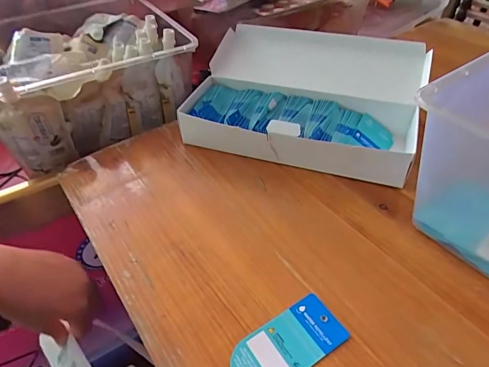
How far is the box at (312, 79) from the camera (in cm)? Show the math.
Endpoints: (178, 108), (414, 156)
Real size ≈ 31.6 cm
Size in the image = √((414 - 178)² + (156 - 108)²) = 241 px
Focal length ≈ 370 px
Depth = focal length × real size / size in the image = 370 × 31.6 / 241 = 48.5 cm
